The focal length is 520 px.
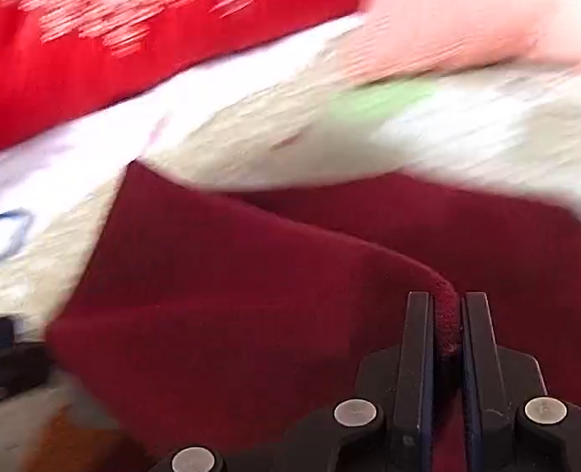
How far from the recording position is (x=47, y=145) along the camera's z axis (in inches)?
21.03

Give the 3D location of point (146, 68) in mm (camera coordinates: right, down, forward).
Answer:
(-167, -177, 547)

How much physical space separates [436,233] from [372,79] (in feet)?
0.69

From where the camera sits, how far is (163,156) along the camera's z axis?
45.1 centimetres

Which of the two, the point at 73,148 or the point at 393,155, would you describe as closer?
the point at 393,155

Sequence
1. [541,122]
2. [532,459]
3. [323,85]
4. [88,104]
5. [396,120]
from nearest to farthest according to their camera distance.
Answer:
[532,459] → [541,122] → [396,120] → [323,85] → [88,104]

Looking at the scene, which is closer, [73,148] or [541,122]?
[541,122]

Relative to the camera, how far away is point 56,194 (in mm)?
457

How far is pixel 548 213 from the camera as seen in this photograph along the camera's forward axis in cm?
29.3

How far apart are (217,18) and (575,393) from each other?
1.681 feet

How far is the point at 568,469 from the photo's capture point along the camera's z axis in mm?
57

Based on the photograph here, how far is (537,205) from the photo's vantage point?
30.0 cm

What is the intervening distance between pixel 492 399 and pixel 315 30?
2.052 ft

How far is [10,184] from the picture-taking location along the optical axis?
48.7 centimetres

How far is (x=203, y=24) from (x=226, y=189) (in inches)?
9.73

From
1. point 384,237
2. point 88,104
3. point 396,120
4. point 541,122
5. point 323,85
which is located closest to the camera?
point 384,237

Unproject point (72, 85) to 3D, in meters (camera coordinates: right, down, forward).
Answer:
(-0.240, -0.148, 0.507)

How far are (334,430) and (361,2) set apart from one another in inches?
25.83

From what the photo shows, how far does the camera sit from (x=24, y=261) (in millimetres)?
371

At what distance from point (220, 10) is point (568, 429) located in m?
0.57

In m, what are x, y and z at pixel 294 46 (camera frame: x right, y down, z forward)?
(-0.002, -0.231, 0.615)

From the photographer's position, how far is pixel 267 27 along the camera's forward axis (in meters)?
0.59

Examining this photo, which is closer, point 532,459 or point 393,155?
point 532,459
